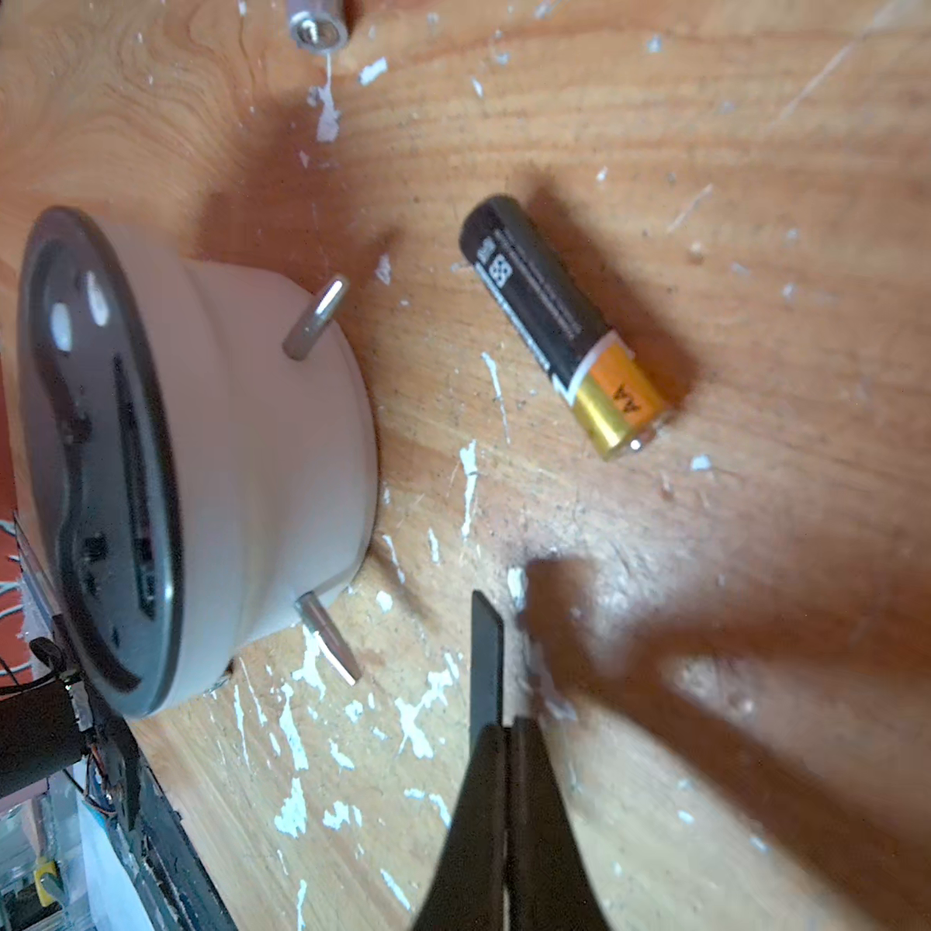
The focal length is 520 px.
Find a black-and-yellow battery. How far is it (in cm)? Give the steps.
Position in the image: (580, 351)
Edges: (480, 205), (643, 443)
Apparent size = sqrt((643 - 480)**2 + (443 - 205)**2) = 288 px
True size ~ 4.9 cm
Distance from the camera = focal length * true size / apparent size = 520 * 4.9 / 288 = 8.8 cm
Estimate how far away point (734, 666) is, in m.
0.088
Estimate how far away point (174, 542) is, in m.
0.098
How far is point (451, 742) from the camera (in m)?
0.139
